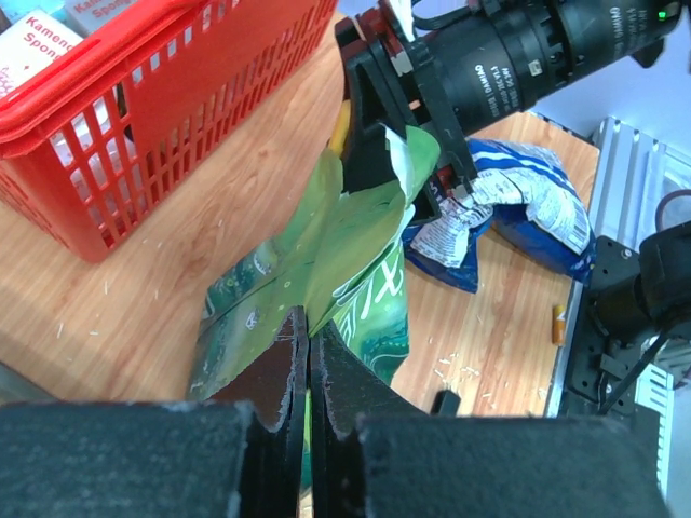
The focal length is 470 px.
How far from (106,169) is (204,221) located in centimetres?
15.2

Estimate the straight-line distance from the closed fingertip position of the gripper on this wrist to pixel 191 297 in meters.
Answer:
0.30

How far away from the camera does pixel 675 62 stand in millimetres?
598

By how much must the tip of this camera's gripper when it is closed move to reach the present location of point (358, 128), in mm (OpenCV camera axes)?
(18, -83, 82)

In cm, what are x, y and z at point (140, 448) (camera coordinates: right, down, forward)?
(-1.4, 1.3, 3.1)

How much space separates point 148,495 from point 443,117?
0.708ft

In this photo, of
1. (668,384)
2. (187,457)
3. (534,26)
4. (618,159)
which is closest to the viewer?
(187,457)

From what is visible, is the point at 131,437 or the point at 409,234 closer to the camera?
the point at 131,437

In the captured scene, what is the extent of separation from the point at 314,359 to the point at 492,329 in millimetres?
419

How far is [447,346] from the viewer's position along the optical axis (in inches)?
18.30

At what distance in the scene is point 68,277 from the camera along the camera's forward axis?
0.39 meters

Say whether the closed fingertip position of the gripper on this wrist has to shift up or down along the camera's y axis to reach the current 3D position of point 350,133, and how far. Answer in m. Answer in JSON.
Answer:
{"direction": "up", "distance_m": 0.082}

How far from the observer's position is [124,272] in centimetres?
40.8

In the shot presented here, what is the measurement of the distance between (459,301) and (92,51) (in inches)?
15.45

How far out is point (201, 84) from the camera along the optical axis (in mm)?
346

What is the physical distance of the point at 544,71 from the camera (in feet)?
0.73

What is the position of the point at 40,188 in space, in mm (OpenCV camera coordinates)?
(-174, -40, 253)

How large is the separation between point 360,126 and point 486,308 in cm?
32.1

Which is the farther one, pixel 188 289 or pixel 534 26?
pixel 188 289

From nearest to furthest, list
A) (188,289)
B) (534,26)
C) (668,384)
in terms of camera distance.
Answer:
(534,26), (188,289), (668,384)

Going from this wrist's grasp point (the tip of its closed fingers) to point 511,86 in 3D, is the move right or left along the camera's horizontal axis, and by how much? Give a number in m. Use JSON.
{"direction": "right", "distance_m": 0.090}

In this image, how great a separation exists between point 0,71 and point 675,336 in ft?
1.89

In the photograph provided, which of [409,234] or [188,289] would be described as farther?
[409,234]

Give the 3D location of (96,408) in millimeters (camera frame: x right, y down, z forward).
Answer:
(-18, 11, 32)

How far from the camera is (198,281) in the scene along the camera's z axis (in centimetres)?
42.4

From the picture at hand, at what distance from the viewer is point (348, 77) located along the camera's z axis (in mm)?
211

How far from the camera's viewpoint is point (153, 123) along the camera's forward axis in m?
0.32
